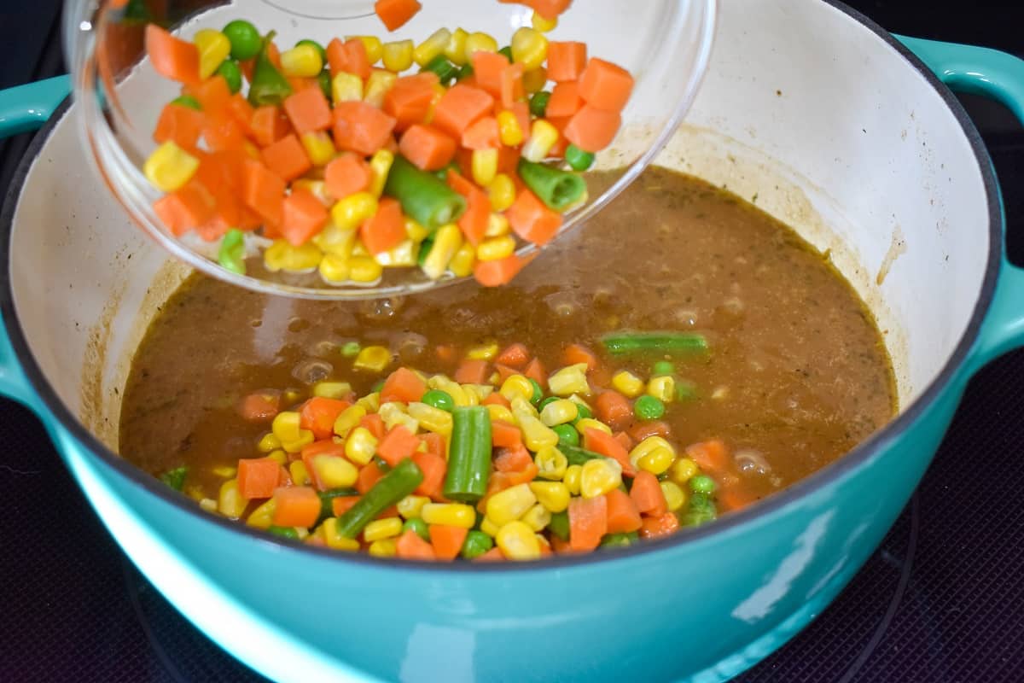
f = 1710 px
**Question:** Which is farther out, the diced carrot at (360, 127) or the green vegetable piece at (655, 342)?
**Answer:** the green vegetable piece

**Question:** How wide is the cut green bean at (468, 455) from the gripper's point of view?
**Answer:** 10 mm

**Question:** To pick up the diced carrot at (360, 127), how wide is it across?
**Answer:** 12 mm

